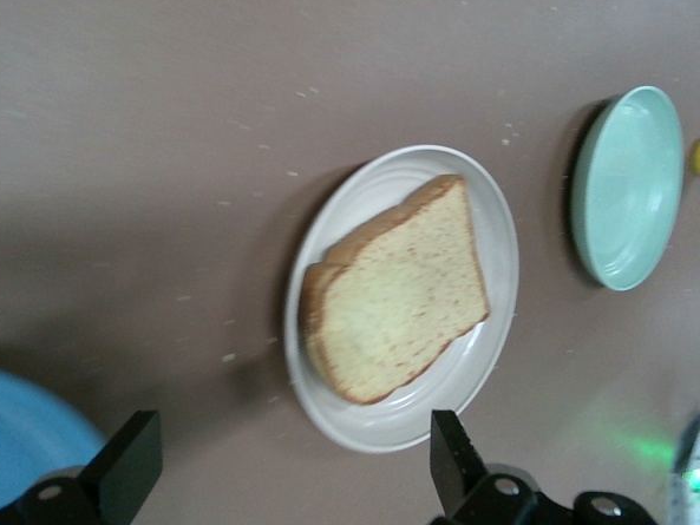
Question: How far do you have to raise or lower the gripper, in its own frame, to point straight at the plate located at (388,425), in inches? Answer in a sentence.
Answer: The up/down offset of the plate located at (388,425) from the tool axis, in the gripper frame, is 2.9 inches down.

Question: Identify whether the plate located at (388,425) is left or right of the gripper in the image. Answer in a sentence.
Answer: To grasp the plate located at (388,425), the jaws have to slide right.

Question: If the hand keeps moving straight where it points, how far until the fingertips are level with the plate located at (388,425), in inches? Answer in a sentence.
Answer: Along the gripper's pointing direction, the plate located at (388,425) lies ahead of the fingertips by 5.6 inches.

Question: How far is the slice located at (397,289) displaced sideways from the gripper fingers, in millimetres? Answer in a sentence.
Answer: The off-center distance of the slice located at (397,289) from the gripper centerline is 55 millimetres to the right.

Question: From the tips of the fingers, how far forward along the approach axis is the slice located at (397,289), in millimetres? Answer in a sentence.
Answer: The axial distance from the jaws to the slice located at (397,289) is 130 millimetres.

